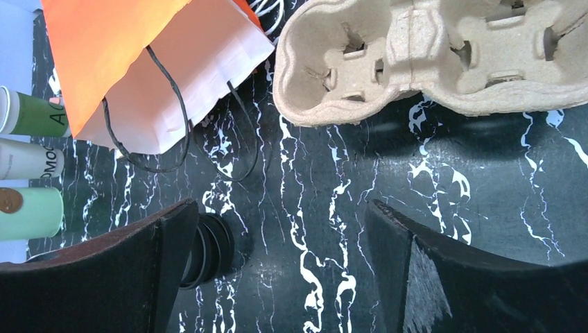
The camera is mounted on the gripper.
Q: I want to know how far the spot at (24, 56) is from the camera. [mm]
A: 742 millimetres
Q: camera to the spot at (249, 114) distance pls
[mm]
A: 397 millimetres
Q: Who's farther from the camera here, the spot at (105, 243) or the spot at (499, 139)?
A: The spot at (499, 139)
